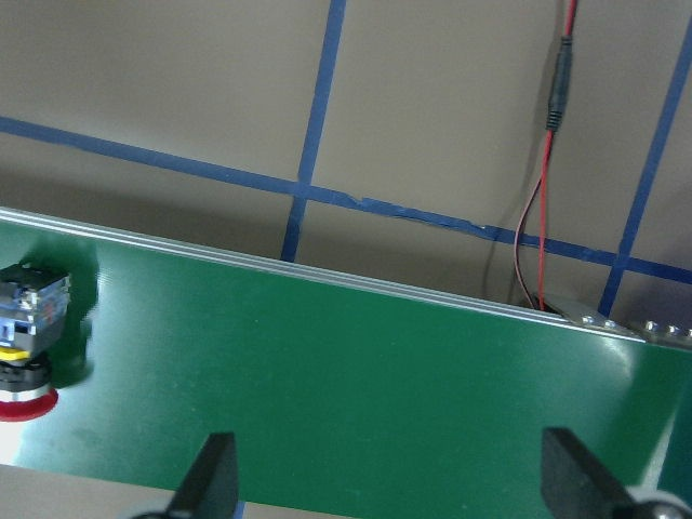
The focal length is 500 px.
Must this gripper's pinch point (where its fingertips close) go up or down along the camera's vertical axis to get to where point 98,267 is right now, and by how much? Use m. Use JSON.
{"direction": "up", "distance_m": 0.054}

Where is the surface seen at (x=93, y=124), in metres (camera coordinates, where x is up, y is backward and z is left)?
(0.087, -0.329, 0.171)

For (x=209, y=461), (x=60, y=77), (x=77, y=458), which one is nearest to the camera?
(x=209, y=461)

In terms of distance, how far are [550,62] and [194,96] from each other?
0.781 ft

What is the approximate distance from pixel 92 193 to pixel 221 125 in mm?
99

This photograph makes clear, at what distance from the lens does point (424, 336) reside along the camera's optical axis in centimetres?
29.5

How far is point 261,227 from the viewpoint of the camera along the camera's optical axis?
34.7 cm

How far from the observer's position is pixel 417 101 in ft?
1.098

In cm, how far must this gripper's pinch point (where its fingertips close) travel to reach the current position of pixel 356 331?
13.4

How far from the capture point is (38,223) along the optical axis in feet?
0.898

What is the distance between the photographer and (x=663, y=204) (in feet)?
1.172

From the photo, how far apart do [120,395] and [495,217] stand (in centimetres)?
26.8

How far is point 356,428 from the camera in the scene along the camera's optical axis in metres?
0.304

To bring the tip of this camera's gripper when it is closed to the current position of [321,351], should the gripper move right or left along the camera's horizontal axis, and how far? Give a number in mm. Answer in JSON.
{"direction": "left", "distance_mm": 29}

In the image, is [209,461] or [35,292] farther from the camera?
[35,292]

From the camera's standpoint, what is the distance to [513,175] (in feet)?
1.142

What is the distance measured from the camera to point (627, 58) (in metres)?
0.335

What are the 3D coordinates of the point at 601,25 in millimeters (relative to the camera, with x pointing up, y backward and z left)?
(153, -330, -165)

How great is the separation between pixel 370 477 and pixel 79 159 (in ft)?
0.920

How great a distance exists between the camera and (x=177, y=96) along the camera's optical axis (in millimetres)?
328

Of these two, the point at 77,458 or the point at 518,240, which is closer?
the point at 77,458

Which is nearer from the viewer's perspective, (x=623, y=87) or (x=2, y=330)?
(x=2, y=330)

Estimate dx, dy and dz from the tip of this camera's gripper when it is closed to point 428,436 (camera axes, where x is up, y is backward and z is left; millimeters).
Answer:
(-51, -148, -36)

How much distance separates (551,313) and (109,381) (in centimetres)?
27.3

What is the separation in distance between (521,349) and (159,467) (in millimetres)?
230

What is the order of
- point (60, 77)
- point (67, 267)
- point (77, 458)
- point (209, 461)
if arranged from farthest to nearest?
point (60, 77), point (77, 458), point (67, 267), point (209, 461)

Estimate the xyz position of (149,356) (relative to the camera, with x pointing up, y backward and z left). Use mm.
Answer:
(-58, -290, 118)
